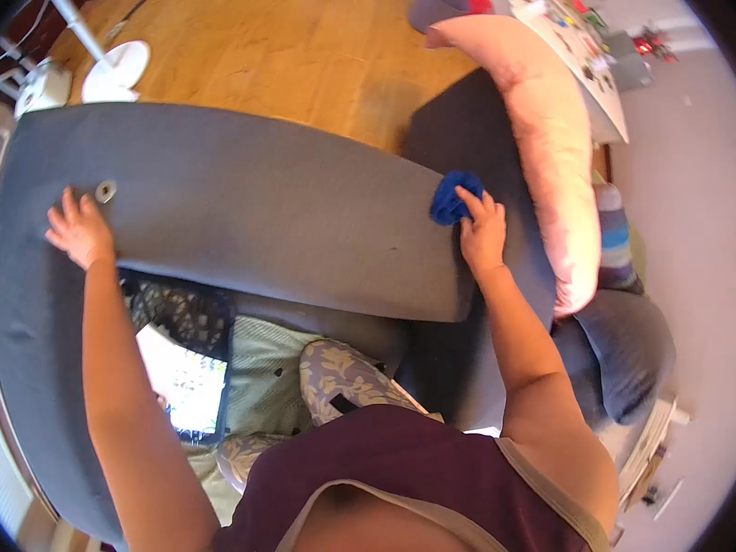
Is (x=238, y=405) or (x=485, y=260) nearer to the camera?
(x=485, y=260)

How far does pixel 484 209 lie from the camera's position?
1.320 ft

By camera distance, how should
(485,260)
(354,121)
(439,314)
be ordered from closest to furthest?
1. (485,260)
2. (439,314)
3. (354,121)

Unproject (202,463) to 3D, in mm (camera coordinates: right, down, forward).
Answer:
(-440, 506, 533)

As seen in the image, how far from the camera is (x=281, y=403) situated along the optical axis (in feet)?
1.987

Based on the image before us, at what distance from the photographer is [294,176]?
345mm

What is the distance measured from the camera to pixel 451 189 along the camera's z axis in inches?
16.61

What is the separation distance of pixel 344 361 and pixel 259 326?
0.199 m

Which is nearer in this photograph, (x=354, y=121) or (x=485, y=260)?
(x=485, y=260)

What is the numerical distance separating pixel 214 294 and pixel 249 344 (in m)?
0.135

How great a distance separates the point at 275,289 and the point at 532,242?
52.0cm

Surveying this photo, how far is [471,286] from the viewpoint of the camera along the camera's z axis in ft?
1.564

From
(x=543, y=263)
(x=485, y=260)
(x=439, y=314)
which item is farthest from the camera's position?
(x=543, y=263)

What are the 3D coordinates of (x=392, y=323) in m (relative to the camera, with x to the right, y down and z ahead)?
(0.056, 0.111, 0.650)

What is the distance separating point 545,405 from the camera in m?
0.251

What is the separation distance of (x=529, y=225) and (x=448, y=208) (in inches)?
9.68

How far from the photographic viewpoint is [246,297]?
1.740 feet

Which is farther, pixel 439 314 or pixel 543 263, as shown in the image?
pixel 543 263

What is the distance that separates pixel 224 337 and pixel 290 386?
0.675 ft

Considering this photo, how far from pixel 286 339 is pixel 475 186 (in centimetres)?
50.2

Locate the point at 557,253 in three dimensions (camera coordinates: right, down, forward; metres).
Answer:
(0.369, -0.045, 0.457)

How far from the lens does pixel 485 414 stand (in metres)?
0.509

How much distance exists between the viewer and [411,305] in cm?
43.0
